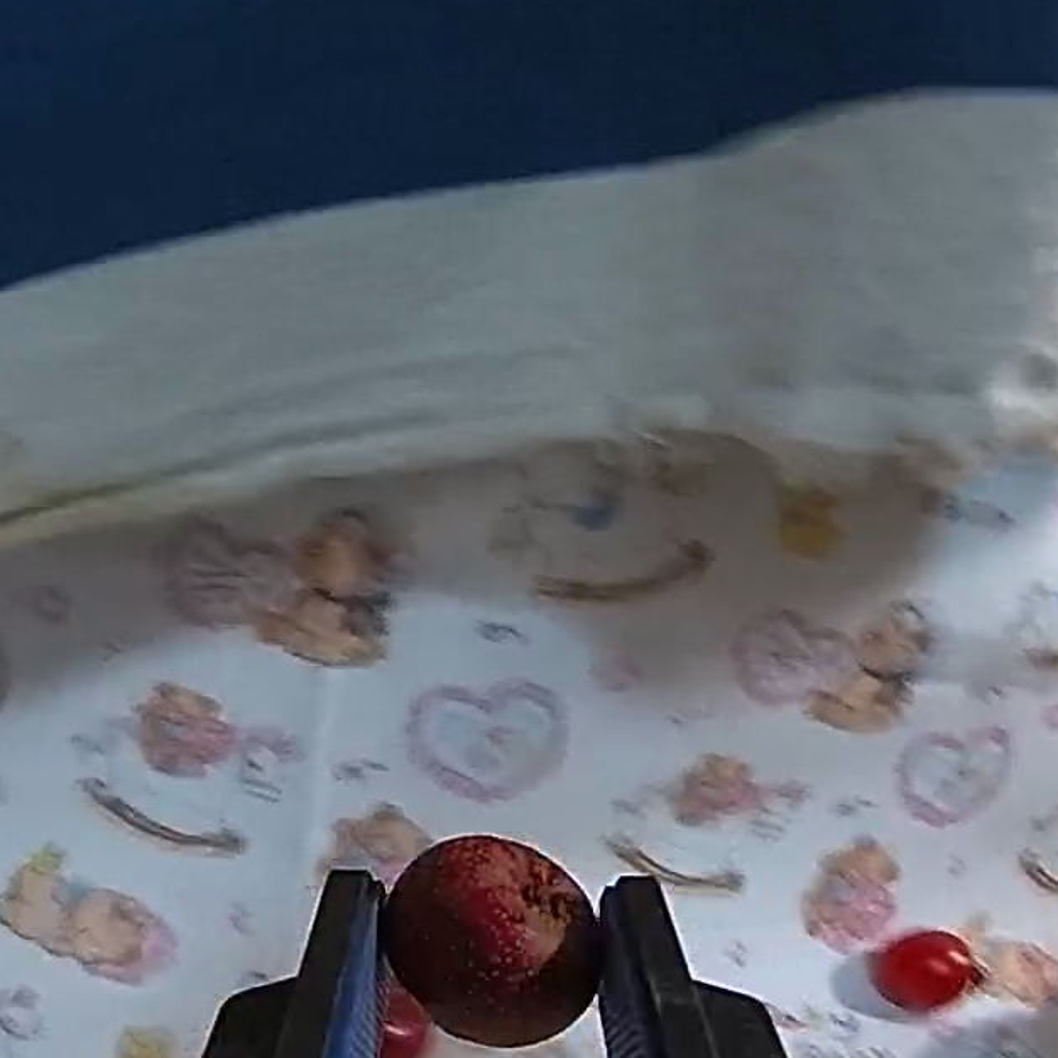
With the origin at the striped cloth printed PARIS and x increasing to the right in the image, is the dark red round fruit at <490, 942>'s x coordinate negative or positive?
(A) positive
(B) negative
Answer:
A
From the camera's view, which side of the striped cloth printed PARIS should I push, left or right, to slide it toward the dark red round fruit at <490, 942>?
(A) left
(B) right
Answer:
A
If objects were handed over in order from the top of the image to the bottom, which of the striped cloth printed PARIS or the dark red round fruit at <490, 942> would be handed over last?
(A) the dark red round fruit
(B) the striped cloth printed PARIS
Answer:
A
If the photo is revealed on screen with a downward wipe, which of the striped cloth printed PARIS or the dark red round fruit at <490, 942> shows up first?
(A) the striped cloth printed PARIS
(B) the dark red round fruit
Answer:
A
